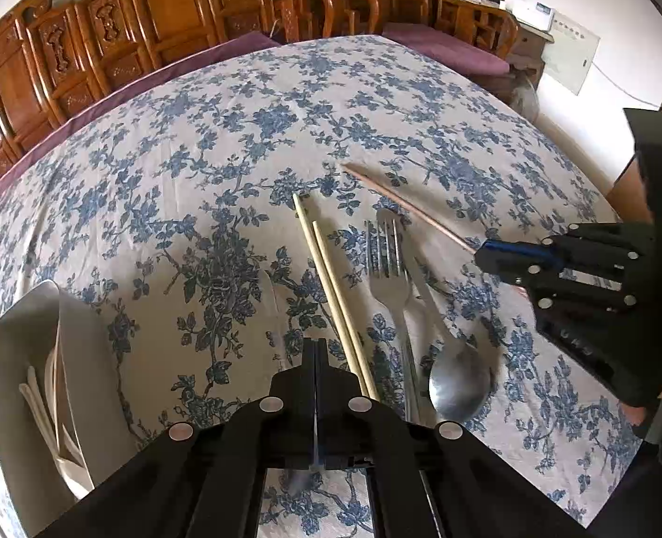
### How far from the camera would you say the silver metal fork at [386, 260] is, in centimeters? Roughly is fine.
20 cm from the camera.

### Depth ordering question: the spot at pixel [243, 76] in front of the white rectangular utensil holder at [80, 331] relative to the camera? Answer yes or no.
No.

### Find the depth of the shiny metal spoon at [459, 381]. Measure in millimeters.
Somewhere near 150 mm.

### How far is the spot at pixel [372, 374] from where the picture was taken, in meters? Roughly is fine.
Its depth is about 0.16 m.

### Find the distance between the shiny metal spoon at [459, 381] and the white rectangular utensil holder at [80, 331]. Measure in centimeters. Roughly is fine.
24 cm or so.

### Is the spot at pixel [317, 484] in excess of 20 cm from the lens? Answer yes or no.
No.

